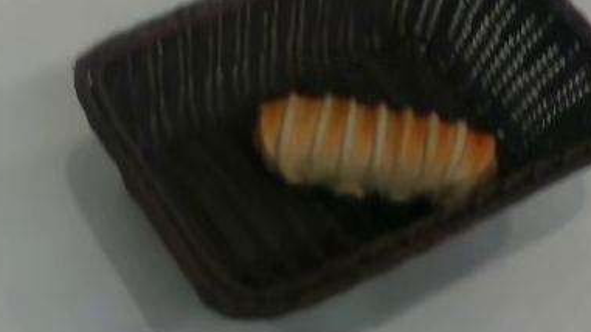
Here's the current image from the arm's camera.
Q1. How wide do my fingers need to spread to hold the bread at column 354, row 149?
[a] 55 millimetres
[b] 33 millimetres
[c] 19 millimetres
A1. [a]

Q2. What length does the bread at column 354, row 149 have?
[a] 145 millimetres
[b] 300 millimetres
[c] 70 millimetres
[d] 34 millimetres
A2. [a]

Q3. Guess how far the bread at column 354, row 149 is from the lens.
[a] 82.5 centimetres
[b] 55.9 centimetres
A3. [b]

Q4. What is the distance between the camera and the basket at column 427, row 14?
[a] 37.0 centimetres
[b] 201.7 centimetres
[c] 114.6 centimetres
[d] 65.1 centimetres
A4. [d]

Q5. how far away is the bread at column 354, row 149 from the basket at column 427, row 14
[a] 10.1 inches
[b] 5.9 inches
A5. [b]

